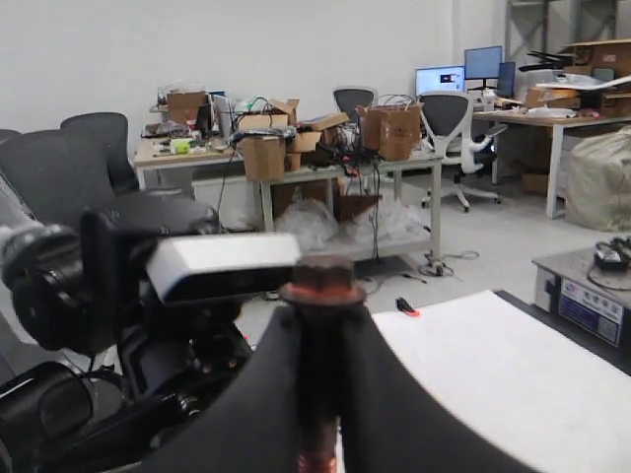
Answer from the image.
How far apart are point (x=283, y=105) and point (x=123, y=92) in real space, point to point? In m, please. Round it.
1.3 metres
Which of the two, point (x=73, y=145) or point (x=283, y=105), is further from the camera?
point (x=283, y=105)
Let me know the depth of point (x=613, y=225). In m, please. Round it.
2.7 metres
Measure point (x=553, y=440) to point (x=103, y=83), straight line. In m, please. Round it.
3.4 metres
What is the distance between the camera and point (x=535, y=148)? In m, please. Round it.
3.5 metres
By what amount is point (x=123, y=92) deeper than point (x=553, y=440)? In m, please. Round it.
2.8 metres
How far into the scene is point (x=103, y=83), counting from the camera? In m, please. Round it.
3.3 metres
